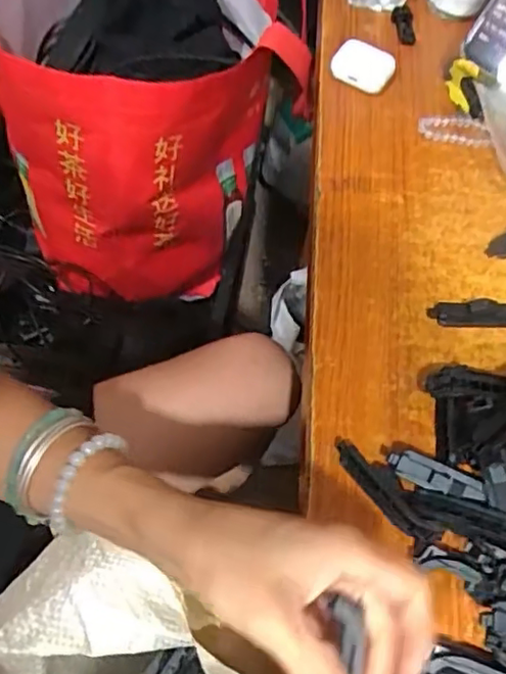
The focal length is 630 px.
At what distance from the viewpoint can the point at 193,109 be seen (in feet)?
1.932

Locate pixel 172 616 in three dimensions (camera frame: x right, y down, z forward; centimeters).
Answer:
(-5.6, 19.3, 41.6)

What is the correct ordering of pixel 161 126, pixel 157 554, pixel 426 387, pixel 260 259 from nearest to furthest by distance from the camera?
pixel 157 554 → pixel 426 387 → pixel 161 126 → pixel 260 259

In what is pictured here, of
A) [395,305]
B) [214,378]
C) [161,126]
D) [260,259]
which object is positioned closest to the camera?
[395,305]

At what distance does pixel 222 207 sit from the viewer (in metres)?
0.738

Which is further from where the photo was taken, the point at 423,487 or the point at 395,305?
the point at 395,305

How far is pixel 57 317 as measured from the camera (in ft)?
2.343

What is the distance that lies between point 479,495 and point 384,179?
257mm

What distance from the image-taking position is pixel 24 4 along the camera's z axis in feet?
2.371

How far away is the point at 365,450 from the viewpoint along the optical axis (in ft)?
1.221

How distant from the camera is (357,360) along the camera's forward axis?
0.413 meters

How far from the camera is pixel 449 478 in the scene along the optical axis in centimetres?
35.4

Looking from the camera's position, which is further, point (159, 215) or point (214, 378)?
point (159, 215)

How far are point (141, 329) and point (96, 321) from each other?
53 millimetres

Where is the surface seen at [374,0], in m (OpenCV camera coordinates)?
(0.114, -0.313, 0.619)

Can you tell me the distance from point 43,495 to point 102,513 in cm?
5.8

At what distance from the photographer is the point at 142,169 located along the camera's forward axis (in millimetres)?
621

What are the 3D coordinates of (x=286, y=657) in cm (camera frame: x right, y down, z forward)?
(1.3, 12.3, 23.0)

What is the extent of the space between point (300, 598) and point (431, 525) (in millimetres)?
129

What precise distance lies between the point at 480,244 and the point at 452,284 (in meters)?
0.048

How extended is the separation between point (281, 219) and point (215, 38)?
0.550m

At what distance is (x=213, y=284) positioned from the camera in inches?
32.93

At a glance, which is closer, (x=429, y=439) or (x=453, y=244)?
(x=429, y=439)
